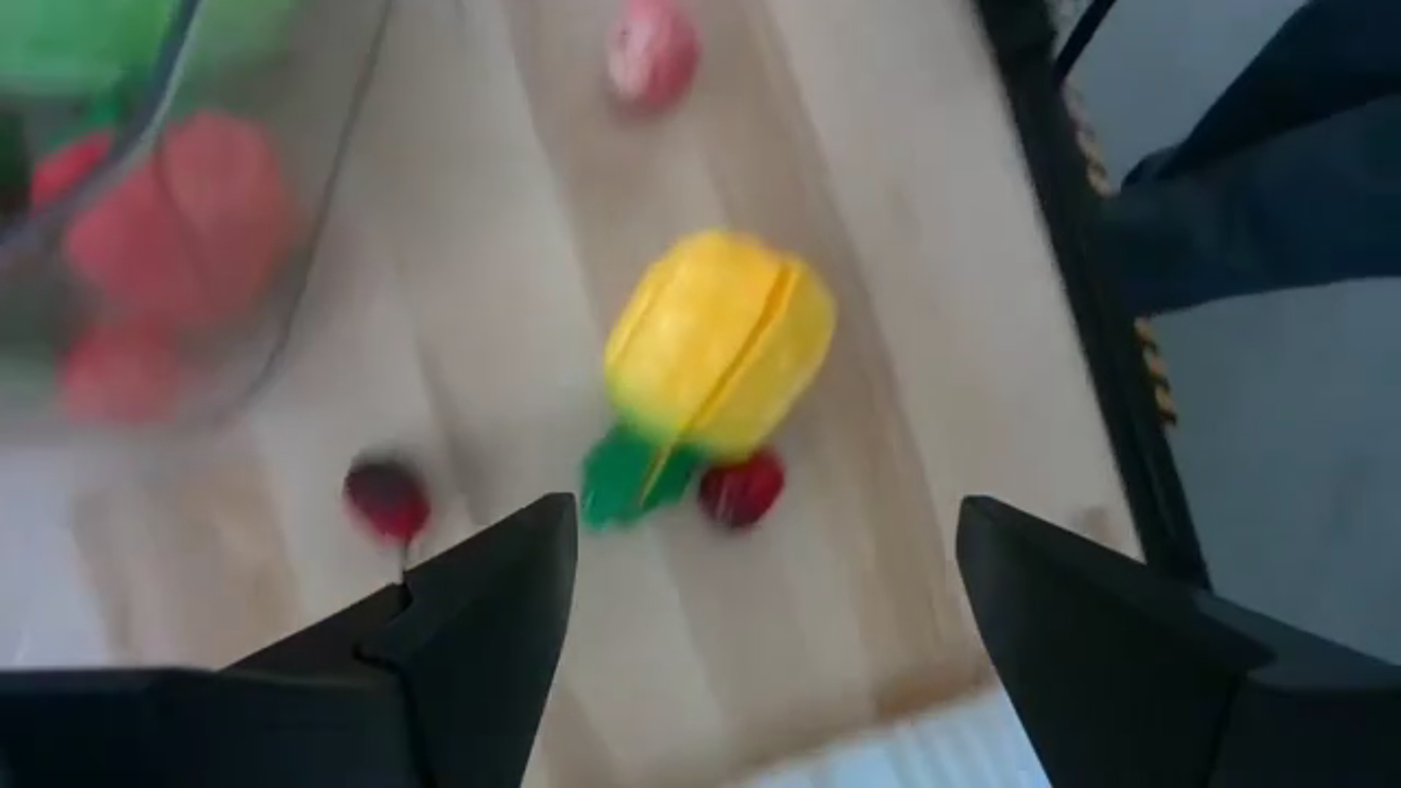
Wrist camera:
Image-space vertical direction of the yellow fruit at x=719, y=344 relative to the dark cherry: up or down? Up
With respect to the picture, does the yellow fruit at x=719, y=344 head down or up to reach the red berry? Down
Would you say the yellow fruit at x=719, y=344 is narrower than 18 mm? No
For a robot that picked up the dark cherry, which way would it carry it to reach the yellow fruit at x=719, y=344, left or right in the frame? Right
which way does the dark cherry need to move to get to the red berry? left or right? Right
